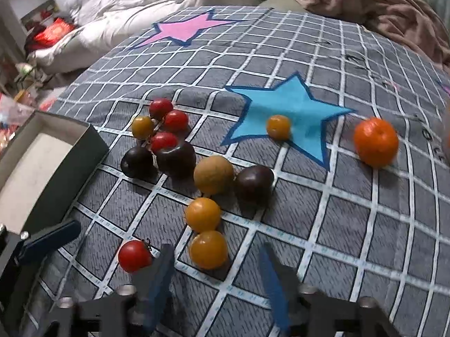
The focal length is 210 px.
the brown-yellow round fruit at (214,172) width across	2.6 cm.
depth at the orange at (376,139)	11.7 cm.
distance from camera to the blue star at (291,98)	18.0 cm.
